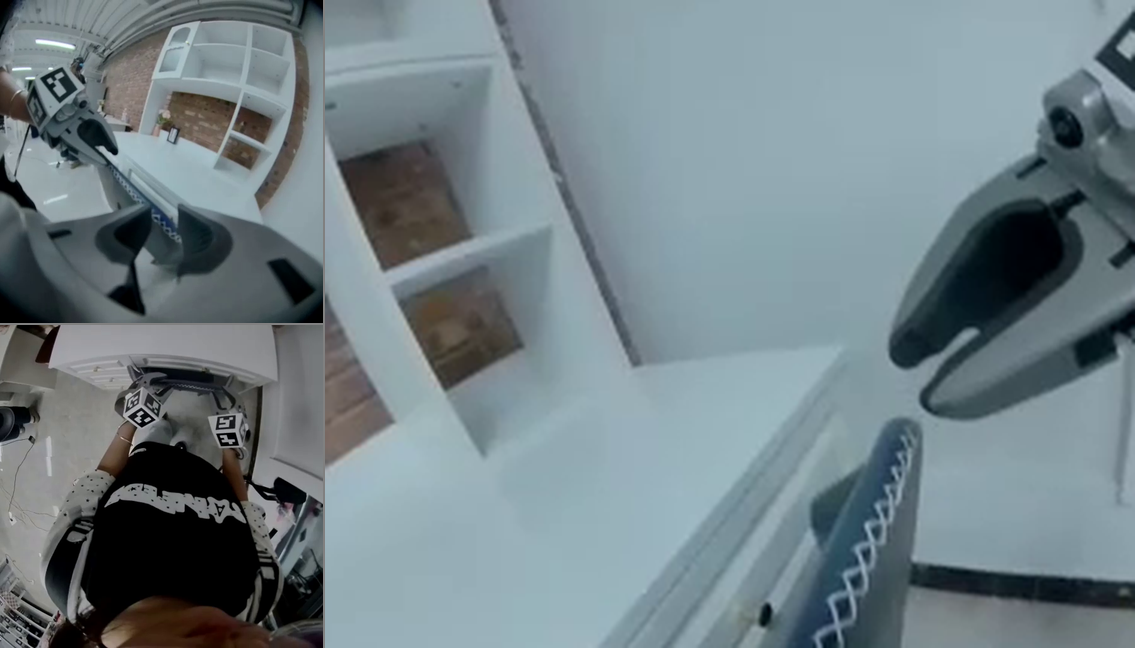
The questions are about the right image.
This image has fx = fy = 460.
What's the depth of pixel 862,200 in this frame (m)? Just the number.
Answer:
0.769
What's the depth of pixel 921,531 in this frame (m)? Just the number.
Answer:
0.894
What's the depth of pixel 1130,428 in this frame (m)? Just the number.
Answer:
0.609
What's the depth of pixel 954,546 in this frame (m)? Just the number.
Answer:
0.858
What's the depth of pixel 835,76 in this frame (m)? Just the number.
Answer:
0.716
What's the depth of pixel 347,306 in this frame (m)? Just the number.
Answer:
0.517
